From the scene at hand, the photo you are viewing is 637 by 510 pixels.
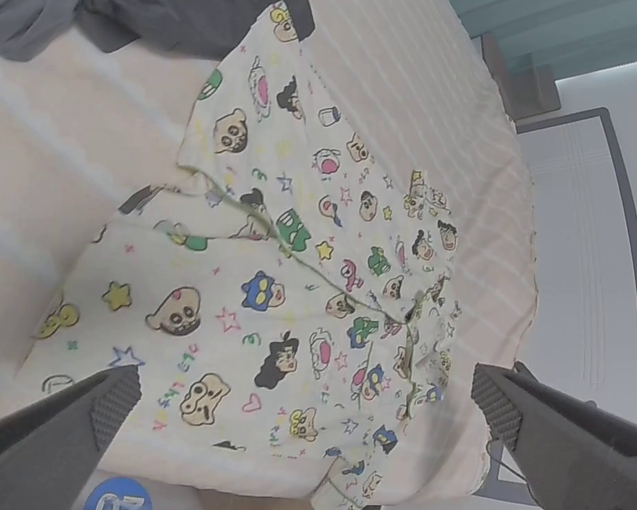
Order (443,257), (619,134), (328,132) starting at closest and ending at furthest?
(328,132) < (443,257) < (619,134)

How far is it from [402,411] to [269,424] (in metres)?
0.257

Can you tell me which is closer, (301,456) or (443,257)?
(301,456)

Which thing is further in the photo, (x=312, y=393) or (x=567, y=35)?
(x=567, y=35)

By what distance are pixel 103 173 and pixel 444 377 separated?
0.649 meters

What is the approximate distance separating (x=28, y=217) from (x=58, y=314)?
70 millimetres

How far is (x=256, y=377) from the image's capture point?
34.9 centimetres

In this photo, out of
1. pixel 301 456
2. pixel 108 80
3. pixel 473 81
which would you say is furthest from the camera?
pixel 473 81

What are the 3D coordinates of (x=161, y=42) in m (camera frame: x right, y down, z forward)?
(-0.132, -0.174, 0.252)

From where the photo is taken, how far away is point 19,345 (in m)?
0.198

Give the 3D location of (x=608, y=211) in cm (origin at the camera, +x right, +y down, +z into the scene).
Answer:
(103.8, -11.7, 108.2)

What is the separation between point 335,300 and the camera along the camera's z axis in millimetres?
441

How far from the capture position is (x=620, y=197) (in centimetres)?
107.1

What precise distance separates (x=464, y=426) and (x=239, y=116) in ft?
2.607

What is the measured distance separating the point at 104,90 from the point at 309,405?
37.8cm

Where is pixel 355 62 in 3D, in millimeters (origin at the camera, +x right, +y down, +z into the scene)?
(61, -305, 524)

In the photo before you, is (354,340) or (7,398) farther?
(354,340)

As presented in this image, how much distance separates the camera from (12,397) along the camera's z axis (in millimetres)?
195

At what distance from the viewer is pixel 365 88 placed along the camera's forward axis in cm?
54.1

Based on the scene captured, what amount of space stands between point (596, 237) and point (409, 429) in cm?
100.0

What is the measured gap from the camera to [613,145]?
3.832 ft

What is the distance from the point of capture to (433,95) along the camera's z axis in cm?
77.6

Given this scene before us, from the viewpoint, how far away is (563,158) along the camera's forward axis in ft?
4.268
